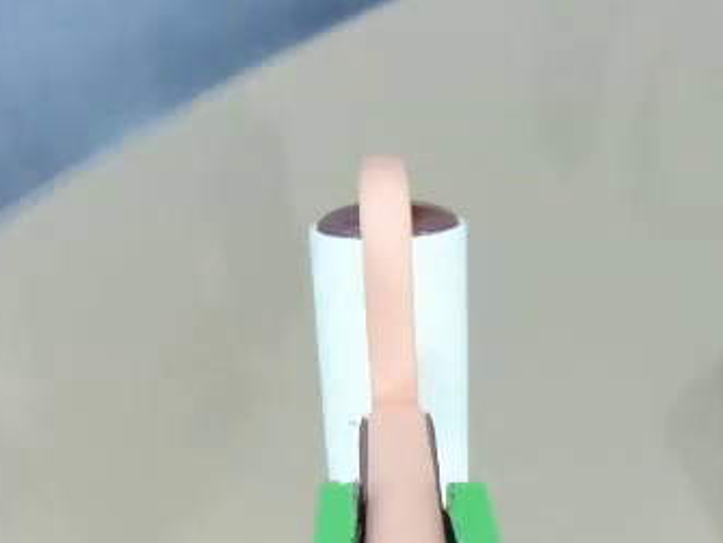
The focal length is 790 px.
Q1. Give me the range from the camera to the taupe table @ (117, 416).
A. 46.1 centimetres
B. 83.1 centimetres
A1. A

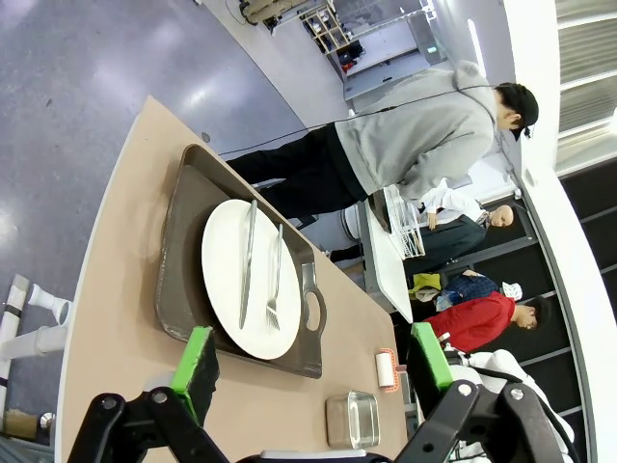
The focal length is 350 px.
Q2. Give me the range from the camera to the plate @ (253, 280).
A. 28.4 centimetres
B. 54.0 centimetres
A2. B

